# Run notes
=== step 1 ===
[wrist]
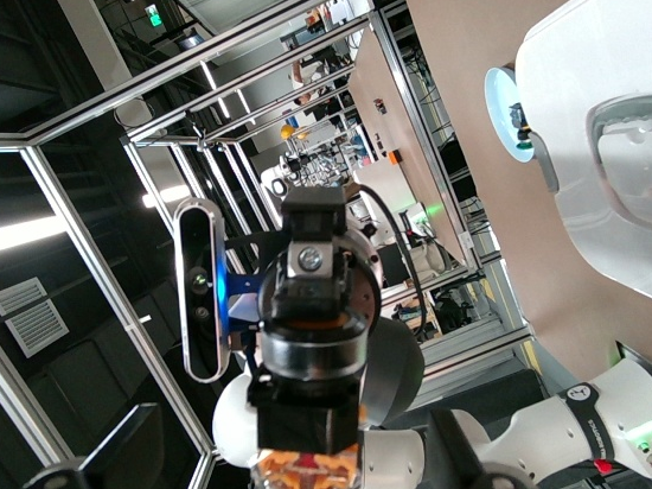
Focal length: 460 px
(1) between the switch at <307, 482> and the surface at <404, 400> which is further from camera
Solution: The surface at <404, 400>.
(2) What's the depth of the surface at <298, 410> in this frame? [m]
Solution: About 0.272 meters.
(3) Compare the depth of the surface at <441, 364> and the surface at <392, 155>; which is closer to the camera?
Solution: The surface at <441, 364>.
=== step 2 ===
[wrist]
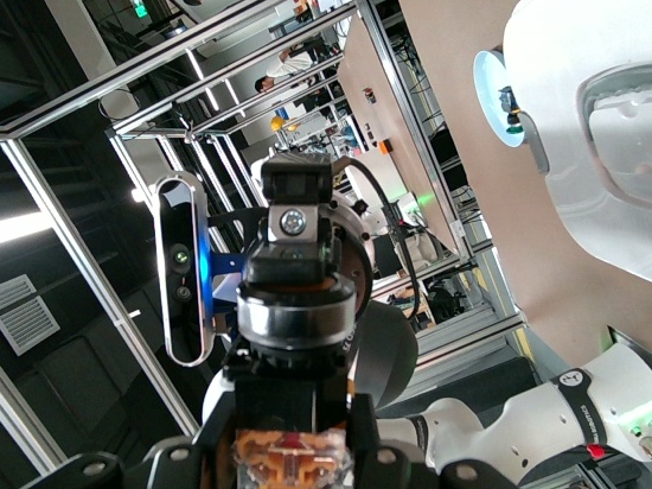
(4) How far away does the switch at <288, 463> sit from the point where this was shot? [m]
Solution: About 0.137 meters.
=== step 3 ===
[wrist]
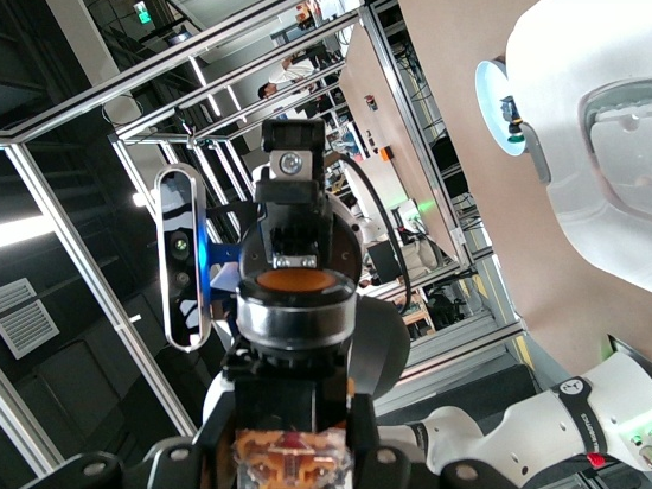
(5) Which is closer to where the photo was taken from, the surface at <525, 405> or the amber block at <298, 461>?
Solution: The amber block at <298, 461>.
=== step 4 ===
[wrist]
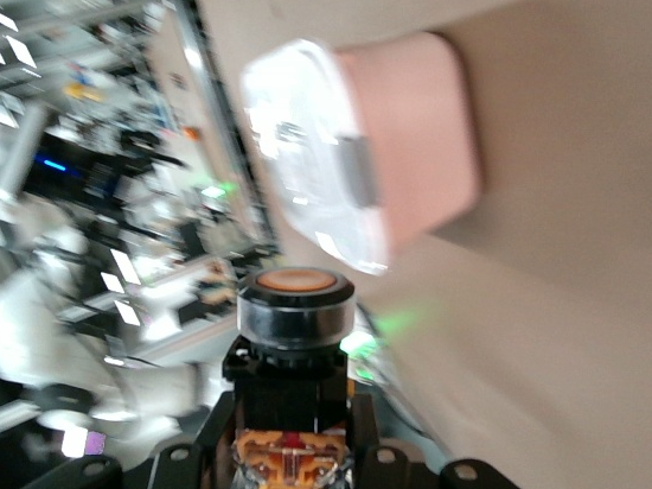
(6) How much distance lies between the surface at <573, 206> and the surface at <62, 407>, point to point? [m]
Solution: About 0.882 meters.
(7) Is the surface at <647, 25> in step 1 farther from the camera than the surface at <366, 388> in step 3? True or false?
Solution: False.
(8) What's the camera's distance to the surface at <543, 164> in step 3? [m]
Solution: About 0.434 meters.
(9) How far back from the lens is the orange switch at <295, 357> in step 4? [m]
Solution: About 0.136 meters.
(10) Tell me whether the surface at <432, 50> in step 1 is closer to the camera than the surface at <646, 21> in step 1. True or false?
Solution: False.
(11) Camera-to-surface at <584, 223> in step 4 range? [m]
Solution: About 0.384 meters.
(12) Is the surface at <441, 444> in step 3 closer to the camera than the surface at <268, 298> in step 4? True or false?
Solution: False.
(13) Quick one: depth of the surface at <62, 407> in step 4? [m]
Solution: About 0.826 meters.
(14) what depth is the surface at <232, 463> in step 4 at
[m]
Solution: About 0.138 meters.
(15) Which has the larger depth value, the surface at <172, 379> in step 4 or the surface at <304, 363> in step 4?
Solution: The surface at <172, 379> in step 4.
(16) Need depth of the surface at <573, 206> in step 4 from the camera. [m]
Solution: About 0.387 meters.
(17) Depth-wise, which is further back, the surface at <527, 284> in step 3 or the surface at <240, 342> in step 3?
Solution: The surface at <527, 284> in step 3.
